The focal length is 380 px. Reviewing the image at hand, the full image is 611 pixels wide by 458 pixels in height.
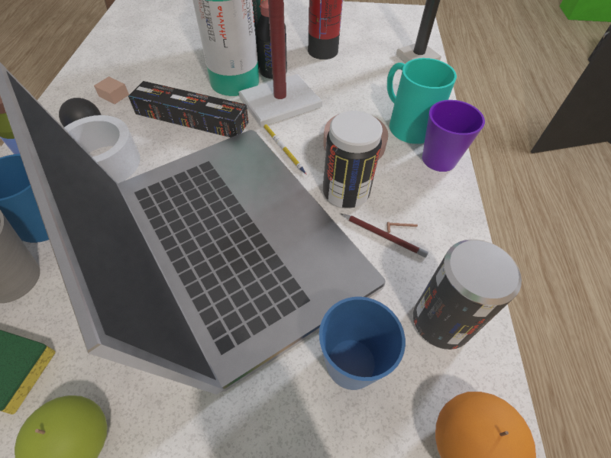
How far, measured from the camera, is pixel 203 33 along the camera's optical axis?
0.591 metres

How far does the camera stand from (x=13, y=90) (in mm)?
346

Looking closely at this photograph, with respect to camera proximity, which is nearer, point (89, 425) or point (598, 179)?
point (89, 425)

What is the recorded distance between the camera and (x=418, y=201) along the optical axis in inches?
21.08

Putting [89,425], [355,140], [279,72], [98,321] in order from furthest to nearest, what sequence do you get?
[279,72], [355,140], [89,425], [98,321]

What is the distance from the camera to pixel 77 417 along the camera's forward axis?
0.320 m

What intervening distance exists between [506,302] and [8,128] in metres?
0.607

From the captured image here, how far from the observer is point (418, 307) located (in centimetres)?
41.3

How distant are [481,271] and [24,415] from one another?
17.71 inches

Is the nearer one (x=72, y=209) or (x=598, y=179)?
(x=72, y=209)

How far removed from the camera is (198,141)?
1.966 feet

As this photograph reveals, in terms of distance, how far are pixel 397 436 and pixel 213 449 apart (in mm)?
174

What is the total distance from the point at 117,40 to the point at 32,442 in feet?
2.414

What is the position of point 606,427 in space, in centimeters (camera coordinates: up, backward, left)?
(-63.1, -121.5, -95.5)

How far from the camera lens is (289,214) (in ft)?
1.650

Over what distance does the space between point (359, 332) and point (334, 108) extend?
15.80 inches

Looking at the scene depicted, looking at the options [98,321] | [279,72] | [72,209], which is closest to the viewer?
[98,321]

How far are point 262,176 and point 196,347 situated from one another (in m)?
0.256

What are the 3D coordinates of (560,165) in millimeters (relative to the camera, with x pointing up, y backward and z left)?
(316, -1897, -1261)

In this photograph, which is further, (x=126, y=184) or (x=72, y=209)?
(x=126, y=184)

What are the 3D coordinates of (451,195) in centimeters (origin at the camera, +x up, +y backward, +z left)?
(4.7, -54.2, -20.7)

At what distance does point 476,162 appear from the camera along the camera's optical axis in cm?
189.7

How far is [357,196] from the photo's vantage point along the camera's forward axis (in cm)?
50.2
